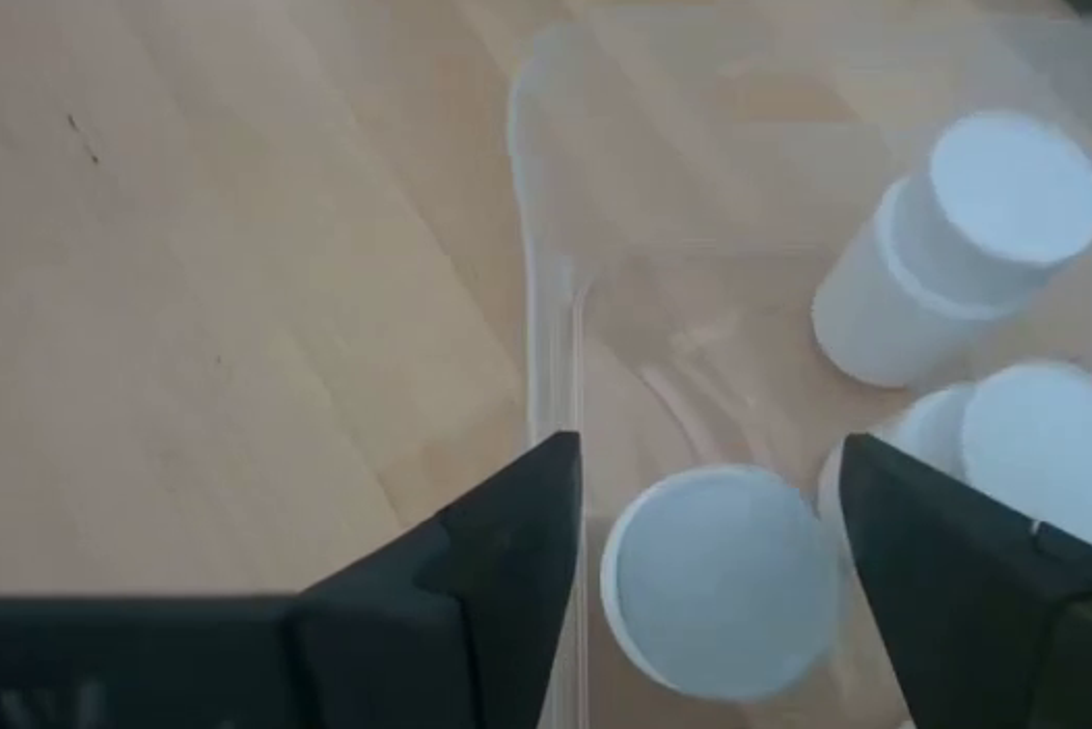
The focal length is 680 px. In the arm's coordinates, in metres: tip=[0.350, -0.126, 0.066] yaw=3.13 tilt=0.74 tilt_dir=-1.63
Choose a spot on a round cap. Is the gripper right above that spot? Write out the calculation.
Round cap: at (1057, 455)
Where the gripper would land: (704, 491)
Offset right in the picture ≈ 0.059 m
Offset up in the picture ≈ 0.005 m
Picture right, in the arm's axes = (cos(yaw), sin(yaw)) = (cos(3.13), sin(3.13)) = (-1.000, 0.012)
Picture up, in the arm's axes = (-sin(yaw), cos(yaw)) = (-0.012, -1.000)
Move = offset right × picture right + offset up × picture up = 0.059 × (-1.000, 0.012) + 0.005 × (-0.012, -1.000) = (-0.059, -0.004) m
Goal = tip + move = (0.350, -0.126) + (-0.059, -0.004) = (0.291, -0.130) m
Distance to move = √((-0.059)² + (-0.004)²) = 0.059 m
Lined up (within 0.02 m)? 0.059 ≥ 0.02, so no
